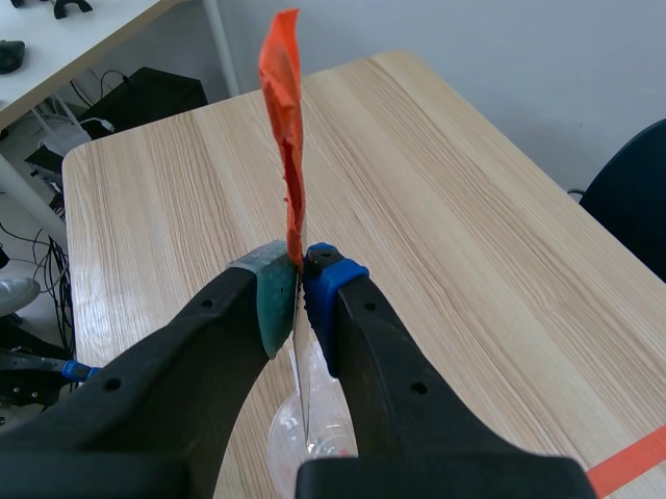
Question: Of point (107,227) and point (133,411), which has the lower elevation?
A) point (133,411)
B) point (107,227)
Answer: B

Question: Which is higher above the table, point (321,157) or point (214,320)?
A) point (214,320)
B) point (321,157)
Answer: A

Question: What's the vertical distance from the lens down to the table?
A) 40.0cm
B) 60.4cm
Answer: A

